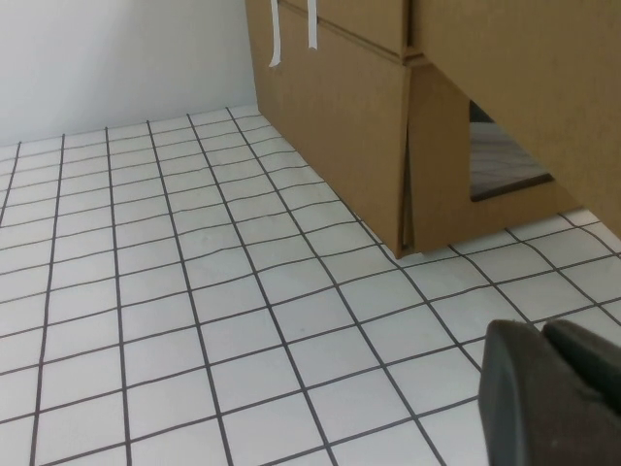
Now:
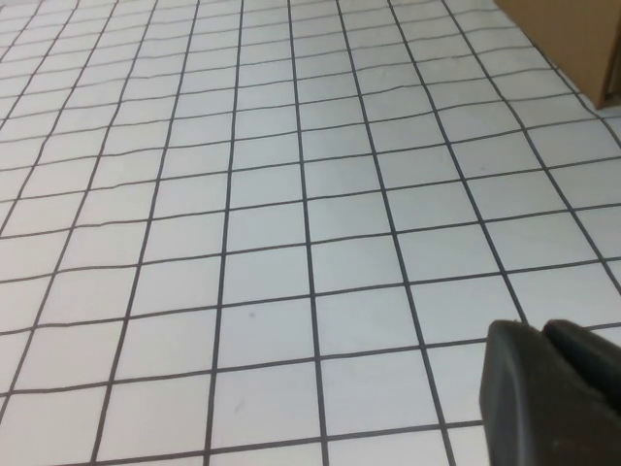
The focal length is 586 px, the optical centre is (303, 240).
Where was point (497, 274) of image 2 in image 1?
[321, 447]
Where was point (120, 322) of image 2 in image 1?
out of view
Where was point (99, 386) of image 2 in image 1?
out of view
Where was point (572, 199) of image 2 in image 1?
[383, 354]
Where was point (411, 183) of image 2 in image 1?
[235, 354]
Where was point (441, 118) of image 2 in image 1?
[261, 280]
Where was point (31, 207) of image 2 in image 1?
out of view
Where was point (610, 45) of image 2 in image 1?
[397, 205]
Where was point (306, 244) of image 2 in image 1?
[126, 442]
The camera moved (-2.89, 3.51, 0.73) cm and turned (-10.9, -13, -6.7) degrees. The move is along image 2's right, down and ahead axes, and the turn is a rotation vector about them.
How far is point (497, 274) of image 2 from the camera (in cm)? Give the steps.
Same point in image 1: (321, 447)
Lens distortion: small
With the camera's turn undone = (321, 447) rotated by (10.9, 13, 6.7) degrees = (435, 340)
Shift in y = 340 - 274 = 66 px
Pixels from centre = 340 - 240 = 100 px
Depth = (focal length * move down - pixels from centre * move ahead) / shift = (586 * 3.51 - 100 * 0.73) / 66 = (2056.86 - 73) / 66 = 1983.86 / 66 = 30.1 cm
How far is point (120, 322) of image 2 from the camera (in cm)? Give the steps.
Same point in image 1: out of view, so can't triangulate
Depth by eye: about 30.5 cm
